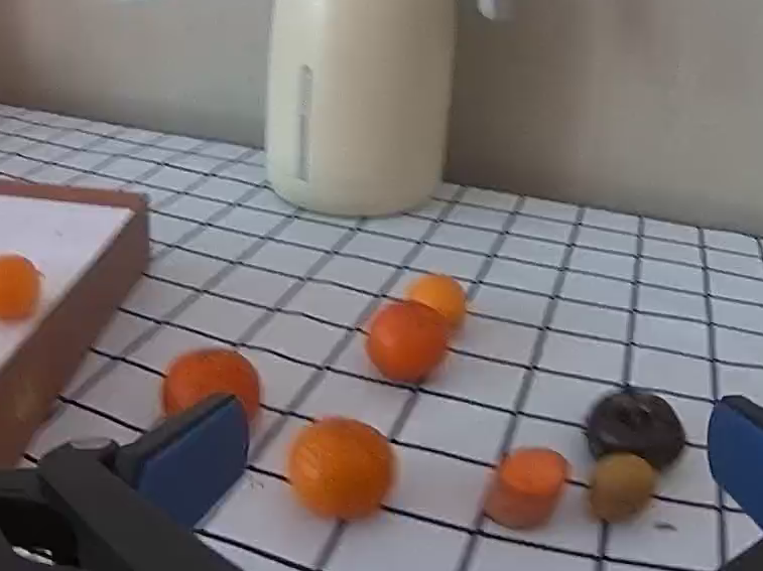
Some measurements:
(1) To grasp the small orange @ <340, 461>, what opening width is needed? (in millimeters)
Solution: 39 millimeters
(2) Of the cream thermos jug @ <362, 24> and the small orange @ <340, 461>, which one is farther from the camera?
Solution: the cream thermos jug
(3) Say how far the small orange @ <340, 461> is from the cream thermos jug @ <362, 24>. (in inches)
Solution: 12.3 inches
